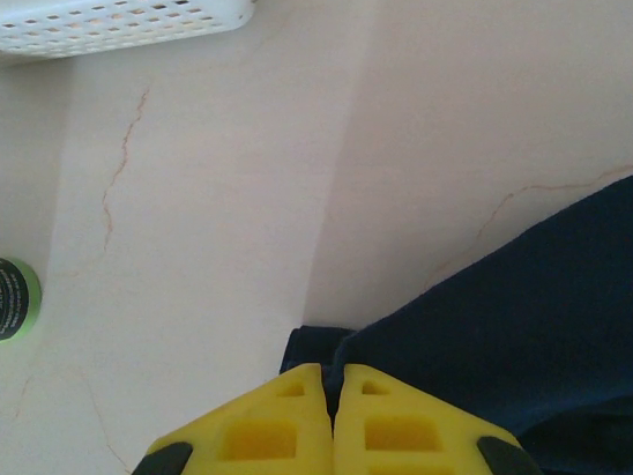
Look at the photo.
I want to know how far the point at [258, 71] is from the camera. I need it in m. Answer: About 0.250m from the camera.
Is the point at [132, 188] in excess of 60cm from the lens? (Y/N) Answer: N
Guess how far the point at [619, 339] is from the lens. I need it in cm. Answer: Roughly 19.2cm from the viewpoint.
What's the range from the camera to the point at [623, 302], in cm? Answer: Roughly 19.2cm from the viewpoint.
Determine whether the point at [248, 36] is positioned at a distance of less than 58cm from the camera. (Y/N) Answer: Y
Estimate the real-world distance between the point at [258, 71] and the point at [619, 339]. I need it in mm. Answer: 220mm or so.
